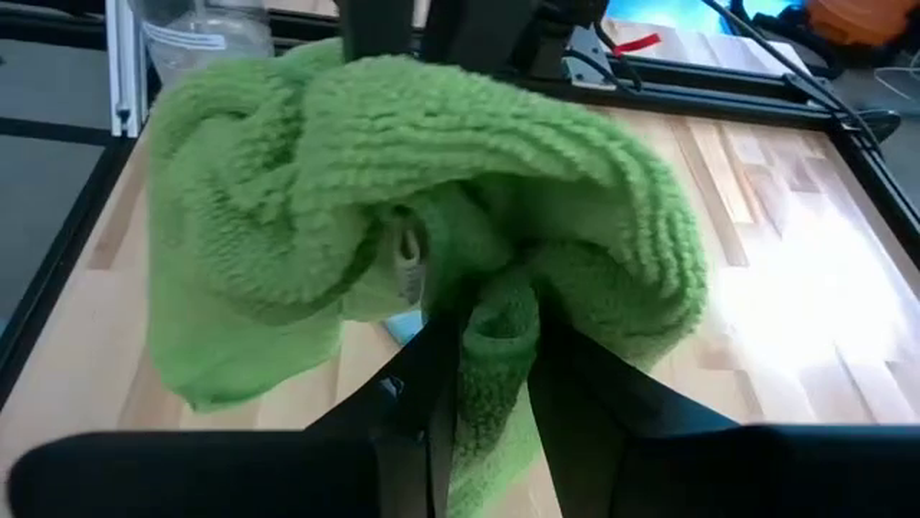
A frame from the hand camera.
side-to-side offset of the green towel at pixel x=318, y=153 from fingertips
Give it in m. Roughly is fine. left by 0.03
